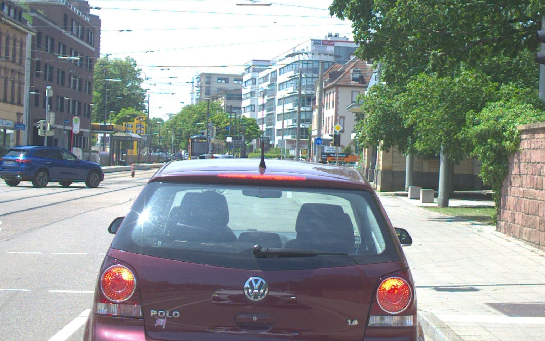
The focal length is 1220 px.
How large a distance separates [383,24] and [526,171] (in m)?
9.59

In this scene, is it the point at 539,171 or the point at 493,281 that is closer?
the point at 493,281

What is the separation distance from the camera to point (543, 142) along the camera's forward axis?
2061 centimetres

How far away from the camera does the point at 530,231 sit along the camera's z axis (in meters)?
21.5

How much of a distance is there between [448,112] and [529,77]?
353 cm

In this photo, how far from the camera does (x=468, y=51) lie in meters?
29.2

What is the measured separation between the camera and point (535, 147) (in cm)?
2121

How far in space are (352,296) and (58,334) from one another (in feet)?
16.1

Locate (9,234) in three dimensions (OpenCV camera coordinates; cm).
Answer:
(-458, 110, 2124)

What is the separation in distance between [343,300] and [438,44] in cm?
2520

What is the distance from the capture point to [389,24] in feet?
93.4

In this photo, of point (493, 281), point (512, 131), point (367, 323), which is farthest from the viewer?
point (512, 131)

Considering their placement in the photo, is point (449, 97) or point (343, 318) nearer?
point (343, 318)

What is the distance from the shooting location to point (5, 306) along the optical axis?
1152cm

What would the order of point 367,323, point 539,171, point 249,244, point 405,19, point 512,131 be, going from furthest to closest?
point 405,19
point 512,131
point 539,171
point 249,244
point 367,323

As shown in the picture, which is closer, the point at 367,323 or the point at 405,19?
the point at 367,323

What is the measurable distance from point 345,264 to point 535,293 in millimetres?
8858

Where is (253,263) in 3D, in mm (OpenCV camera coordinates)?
(-83, 408, 5426)

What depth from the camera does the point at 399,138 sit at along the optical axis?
53366 mm

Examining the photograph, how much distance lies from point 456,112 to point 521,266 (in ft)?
73.1

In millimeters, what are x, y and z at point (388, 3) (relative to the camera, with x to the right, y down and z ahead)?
(2529, -3611, 26596)

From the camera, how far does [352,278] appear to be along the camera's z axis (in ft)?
17.9

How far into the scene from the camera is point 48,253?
686 inches
